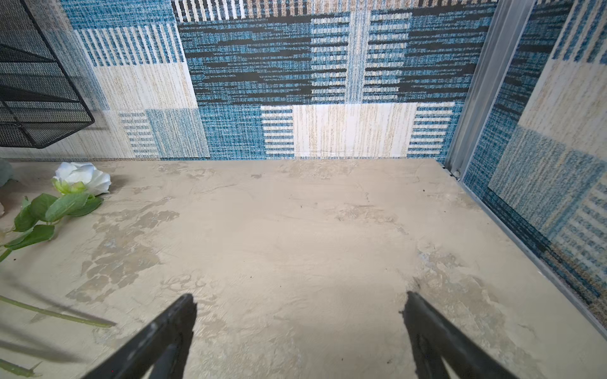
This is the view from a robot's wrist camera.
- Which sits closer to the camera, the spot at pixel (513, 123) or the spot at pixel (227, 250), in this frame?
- the spot at pixel (227, 250)
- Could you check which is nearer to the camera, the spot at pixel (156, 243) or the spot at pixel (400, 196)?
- the spot at pixel (156, 243)
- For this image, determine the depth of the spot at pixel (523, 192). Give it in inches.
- 12.9 inches
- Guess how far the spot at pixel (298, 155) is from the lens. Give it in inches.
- 20.0 inches
